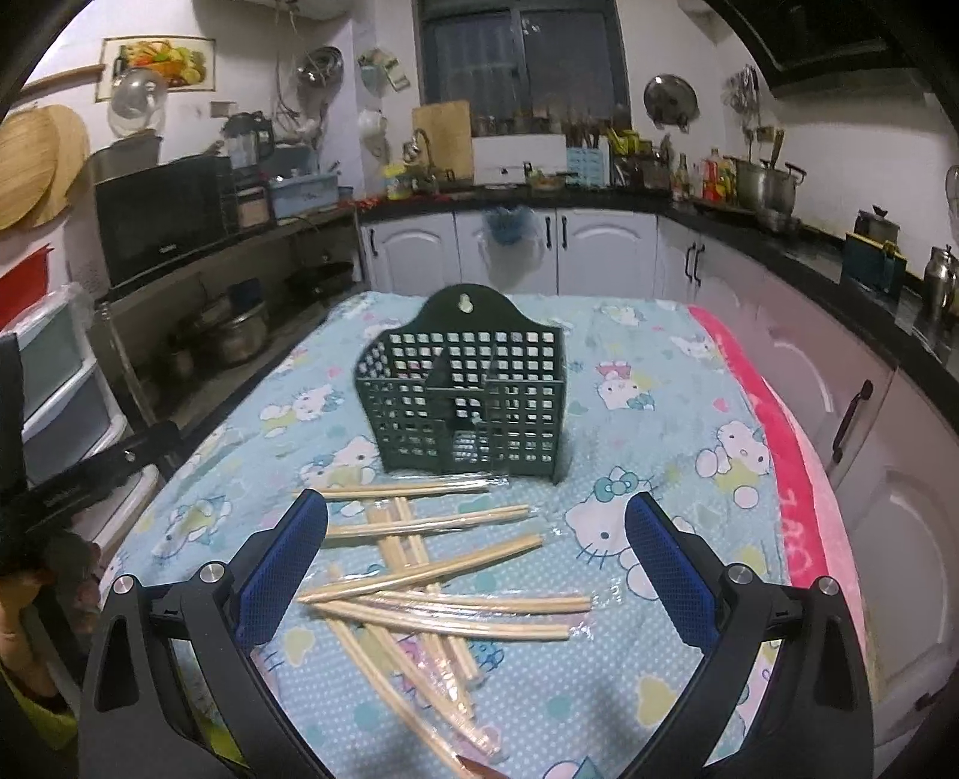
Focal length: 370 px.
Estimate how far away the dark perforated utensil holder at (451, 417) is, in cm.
34.6
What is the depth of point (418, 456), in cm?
34.7
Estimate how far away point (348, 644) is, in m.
0.204
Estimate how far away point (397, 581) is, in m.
0.237
